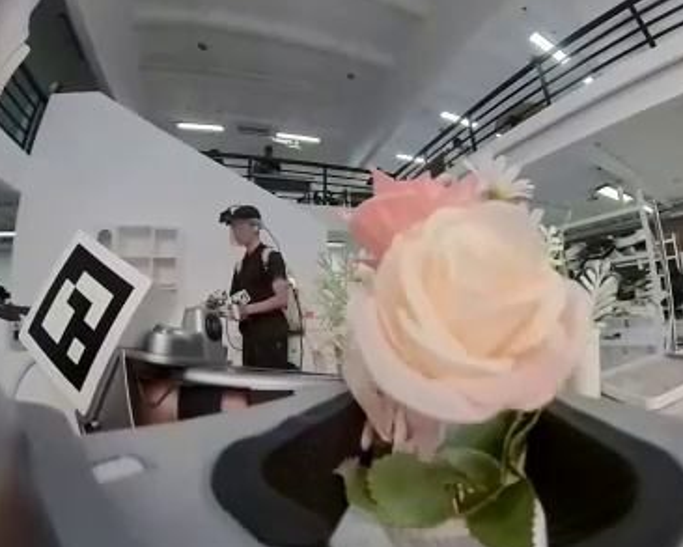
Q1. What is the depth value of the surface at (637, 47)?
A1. The depth is 118 cm.

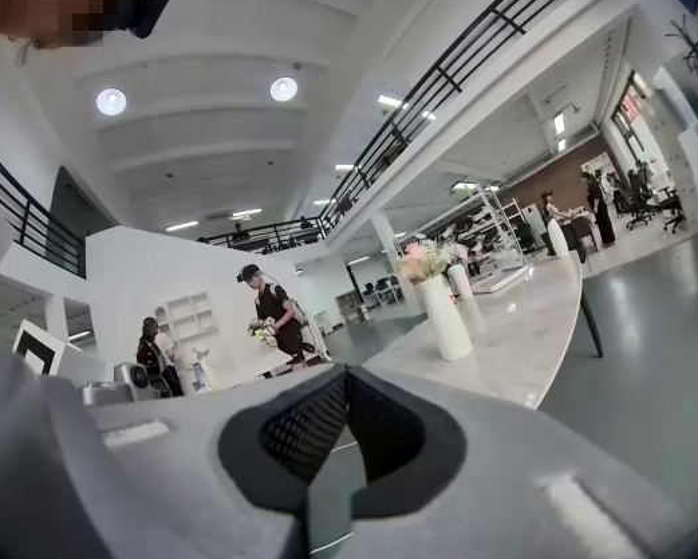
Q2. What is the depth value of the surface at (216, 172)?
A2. The depth is 550 cm.

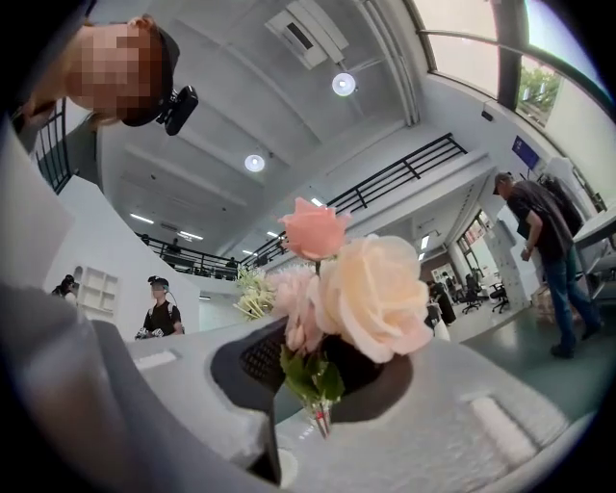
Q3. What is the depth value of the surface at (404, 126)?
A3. The depth is 304 cm.

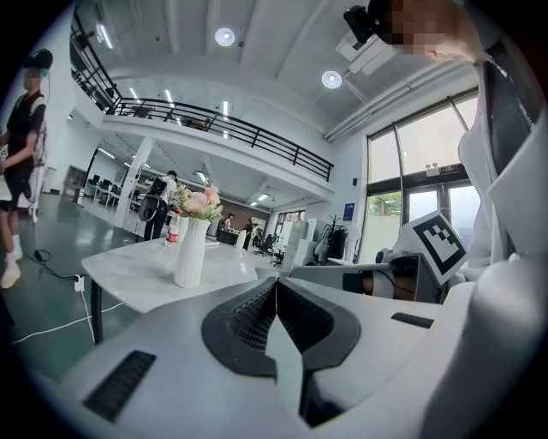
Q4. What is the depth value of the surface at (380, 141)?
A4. The depth is 285 cm.

